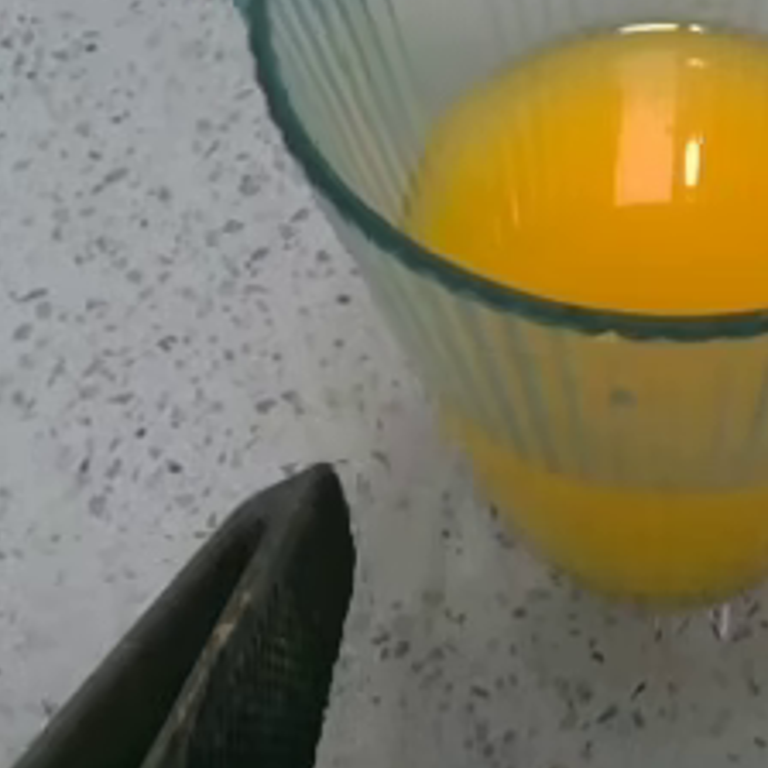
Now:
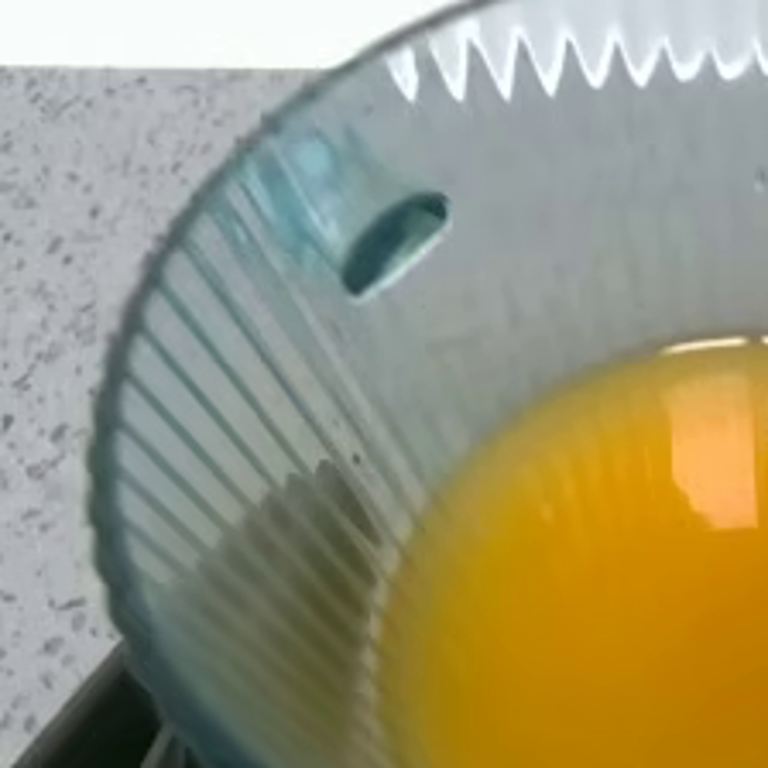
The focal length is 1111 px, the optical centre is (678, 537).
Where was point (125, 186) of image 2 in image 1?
out of view
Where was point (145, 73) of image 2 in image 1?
out of view
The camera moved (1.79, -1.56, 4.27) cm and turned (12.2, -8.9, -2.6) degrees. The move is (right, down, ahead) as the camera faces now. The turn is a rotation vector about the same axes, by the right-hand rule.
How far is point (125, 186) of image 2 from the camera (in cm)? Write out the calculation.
Match in image 1: out of view, so can't triangulate
Depth ≈ 26.2 cm
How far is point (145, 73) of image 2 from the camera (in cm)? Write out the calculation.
Match in image 1: out of view, so can't triangulate
Depth ≈ 28.8 cm
